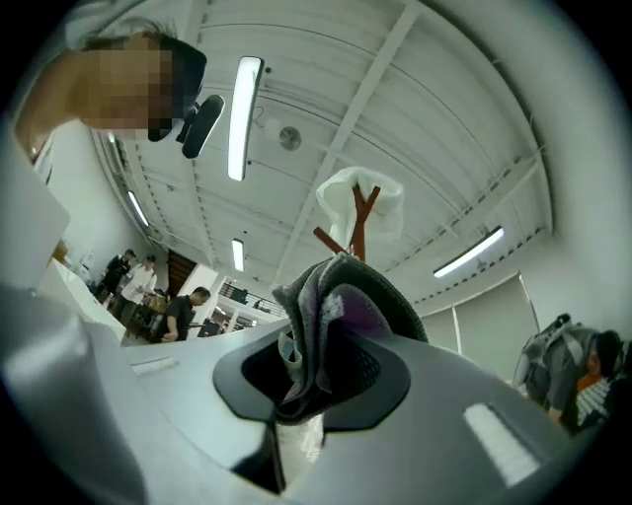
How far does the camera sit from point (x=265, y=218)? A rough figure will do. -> 2.26m
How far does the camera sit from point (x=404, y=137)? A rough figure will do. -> 1.10m
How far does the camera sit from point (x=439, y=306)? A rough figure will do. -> 2.84m
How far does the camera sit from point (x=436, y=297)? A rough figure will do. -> 3.00m
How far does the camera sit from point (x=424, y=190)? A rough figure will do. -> 1.43m
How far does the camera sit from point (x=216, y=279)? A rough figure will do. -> 3.77m
